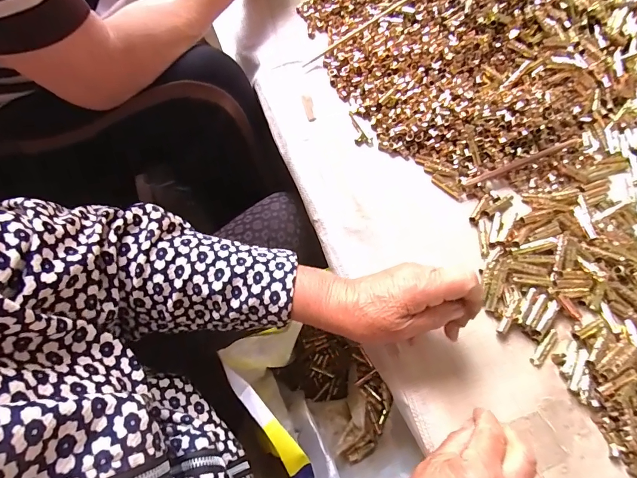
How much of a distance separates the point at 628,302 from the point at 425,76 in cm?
34.4

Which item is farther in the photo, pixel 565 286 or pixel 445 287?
pixel 565 286

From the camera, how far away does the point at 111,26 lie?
1.315 ft

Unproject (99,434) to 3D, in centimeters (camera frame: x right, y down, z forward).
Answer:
(-12.6, 11.2, 21.6)

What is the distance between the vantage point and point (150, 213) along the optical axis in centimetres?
32.4

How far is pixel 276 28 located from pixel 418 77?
228 millimetres

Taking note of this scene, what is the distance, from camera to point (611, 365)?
13.48 inches

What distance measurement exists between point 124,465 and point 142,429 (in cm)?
2.0

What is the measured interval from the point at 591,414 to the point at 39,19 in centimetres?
62.4

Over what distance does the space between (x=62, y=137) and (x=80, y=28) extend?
0.485 feet

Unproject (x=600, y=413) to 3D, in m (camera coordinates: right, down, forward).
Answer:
(0.255, 0.158, 0.341)

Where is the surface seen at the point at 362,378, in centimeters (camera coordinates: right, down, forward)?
(6.7, 21.5, 58.0)

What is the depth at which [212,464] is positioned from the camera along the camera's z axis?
0.288 meters

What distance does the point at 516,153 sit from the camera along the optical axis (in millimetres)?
459

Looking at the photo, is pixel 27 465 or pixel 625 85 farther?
pixel 625 85

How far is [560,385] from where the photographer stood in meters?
0.351

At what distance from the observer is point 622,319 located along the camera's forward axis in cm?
37.8

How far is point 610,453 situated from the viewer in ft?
1.091

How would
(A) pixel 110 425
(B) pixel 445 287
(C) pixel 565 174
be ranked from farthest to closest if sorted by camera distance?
1. (C) pixel 565 174
2. (B) pixel 445 287
3. (A) pixel 110 425

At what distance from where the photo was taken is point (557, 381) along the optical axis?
1.158ft

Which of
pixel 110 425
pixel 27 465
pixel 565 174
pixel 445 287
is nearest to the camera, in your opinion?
pixel 27 465

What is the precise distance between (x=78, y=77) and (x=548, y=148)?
54.1 cm

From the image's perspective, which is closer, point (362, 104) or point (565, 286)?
point (565, 286)
